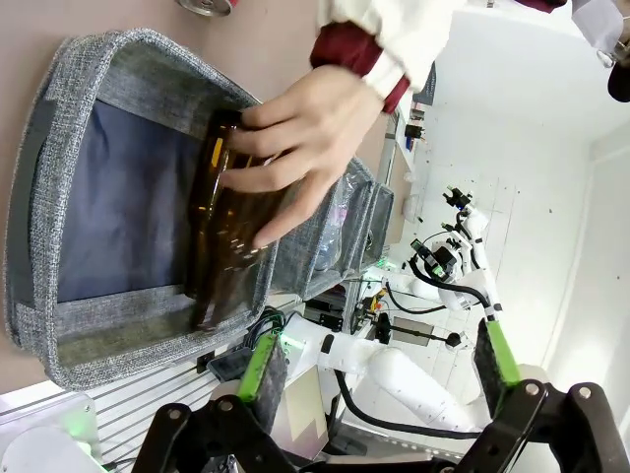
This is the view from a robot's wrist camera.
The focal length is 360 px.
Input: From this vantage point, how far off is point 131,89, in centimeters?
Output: 23.9 cm
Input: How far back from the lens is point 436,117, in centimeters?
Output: 340.6 cm
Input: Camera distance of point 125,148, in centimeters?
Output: 25.9 cm
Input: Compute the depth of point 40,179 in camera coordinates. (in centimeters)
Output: 16.7 cm
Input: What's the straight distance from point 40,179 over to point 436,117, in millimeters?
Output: 3752 mm
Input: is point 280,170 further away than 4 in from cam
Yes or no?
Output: yes
